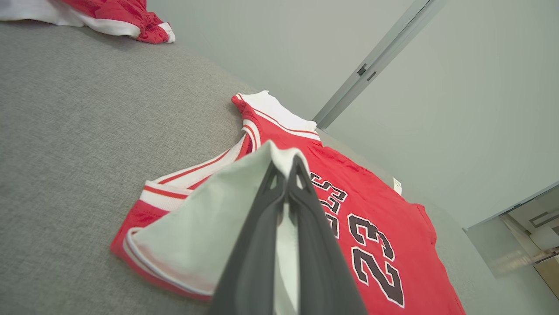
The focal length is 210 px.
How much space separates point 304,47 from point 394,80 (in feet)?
0.969

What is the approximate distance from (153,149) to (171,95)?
0.287ft

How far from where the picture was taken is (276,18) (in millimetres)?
556

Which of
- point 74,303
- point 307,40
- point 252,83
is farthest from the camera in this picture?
point 252,83

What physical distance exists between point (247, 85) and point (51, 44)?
25.8 cm

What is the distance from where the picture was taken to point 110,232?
0.133m

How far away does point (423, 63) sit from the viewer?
2.014 feet

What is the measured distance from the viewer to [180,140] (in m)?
0.209

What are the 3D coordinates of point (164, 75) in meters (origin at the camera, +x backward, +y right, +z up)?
(-0.263, -0.141, 0.092)

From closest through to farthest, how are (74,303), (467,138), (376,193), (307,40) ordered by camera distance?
(74,303) < (376,193) < (307,40) < (467,138)

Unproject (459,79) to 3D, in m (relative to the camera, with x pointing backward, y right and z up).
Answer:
(-0.634, 0.558, 0.217)

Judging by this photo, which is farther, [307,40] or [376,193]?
[307,40]

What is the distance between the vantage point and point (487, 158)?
80.6 centimetres

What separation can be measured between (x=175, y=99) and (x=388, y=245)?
32.0 centimetres

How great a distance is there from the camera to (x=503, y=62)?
596 millimetres

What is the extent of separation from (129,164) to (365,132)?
73.5 cm

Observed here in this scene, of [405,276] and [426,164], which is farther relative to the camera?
[426,164]

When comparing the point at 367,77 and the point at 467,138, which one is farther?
the point at 467,138

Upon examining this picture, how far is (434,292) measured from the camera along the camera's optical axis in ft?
0.842

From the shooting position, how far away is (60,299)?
0.103 meters

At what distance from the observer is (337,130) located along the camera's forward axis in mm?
758

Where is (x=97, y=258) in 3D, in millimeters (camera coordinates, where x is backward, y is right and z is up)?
(-122, -108, -65)

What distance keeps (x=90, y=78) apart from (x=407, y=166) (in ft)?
3.145
